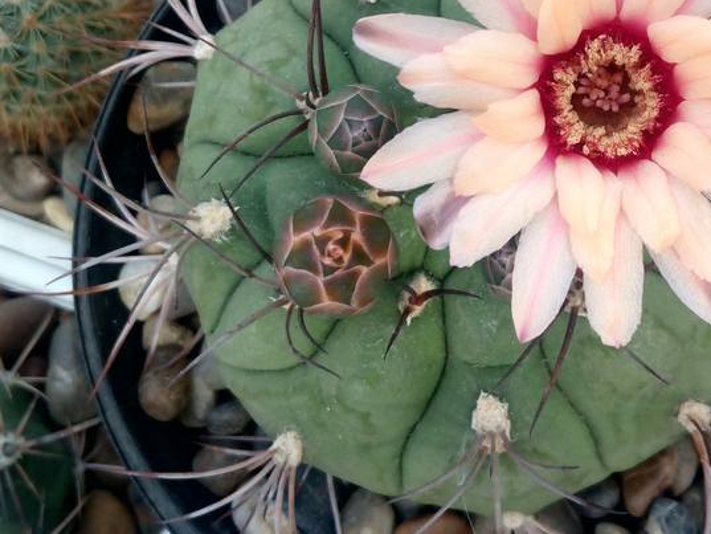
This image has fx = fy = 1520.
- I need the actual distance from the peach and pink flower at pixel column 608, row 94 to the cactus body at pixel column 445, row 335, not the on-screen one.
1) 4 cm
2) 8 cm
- 1
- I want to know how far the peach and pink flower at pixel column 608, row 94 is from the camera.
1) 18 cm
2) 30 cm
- 1
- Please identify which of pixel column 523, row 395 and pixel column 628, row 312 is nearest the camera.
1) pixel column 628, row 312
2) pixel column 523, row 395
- 1
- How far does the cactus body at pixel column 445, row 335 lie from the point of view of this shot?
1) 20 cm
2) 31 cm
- 1
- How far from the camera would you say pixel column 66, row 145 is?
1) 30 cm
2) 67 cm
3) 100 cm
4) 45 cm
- 1
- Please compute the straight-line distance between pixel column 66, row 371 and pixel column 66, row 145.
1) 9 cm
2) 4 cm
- 2
